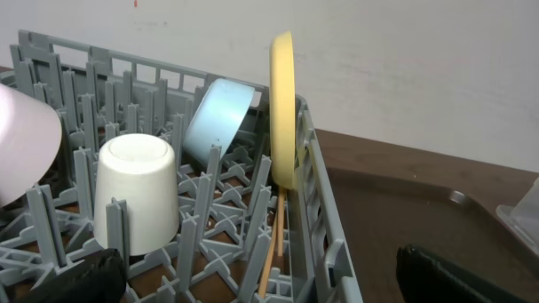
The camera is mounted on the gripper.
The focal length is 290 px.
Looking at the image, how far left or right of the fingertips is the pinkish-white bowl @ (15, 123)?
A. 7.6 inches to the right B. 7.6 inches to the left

B

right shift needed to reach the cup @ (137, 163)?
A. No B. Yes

A

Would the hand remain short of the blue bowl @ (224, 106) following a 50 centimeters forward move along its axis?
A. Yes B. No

B

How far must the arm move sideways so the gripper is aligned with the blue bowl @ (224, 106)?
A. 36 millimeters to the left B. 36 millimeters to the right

A

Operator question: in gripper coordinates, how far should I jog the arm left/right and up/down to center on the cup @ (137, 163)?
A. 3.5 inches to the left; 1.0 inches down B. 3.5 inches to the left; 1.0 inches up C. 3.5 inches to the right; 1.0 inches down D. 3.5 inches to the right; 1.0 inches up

A

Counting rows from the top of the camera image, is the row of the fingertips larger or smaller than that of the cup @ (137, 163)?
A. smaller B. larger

B

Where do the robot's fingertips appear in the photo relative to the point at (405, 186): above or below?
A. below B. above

A

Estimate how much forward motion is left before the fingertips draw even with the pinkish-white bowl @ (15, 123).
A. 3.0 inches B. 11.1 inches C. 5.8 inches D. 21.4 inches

C

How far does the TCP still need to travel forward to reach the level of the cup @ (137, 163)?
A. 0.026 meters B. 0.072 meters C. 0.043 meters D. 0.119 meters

D

